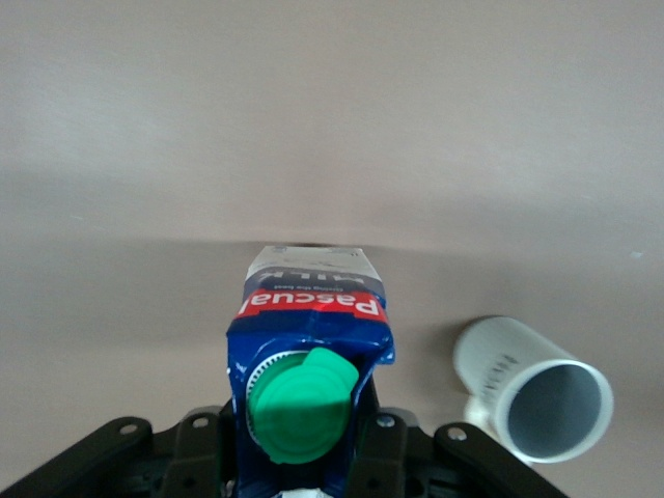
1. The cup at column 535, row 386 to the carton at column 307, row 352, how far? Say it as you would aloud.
thirty-one centimetres
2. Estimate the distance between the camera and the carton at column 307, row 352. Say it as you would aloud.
twelve centimetres
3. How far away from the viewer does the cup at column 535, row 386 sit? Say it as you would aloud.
thirty-five centimetres
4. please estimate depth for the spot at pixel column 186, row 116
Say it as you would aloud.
thirty-one centimetres
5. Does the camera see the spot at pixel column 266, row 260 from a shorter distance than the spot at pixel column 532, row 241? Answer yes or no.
yes
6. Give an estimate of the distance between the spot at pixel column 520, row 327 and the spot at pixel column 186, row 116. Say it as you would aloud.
thirty-three centimetres
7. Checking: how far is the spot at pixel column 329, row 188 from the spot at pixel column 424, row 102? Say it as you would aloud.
ten centimetres
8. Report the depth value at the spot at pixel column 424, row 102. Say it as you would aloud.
thirty-three centimetres
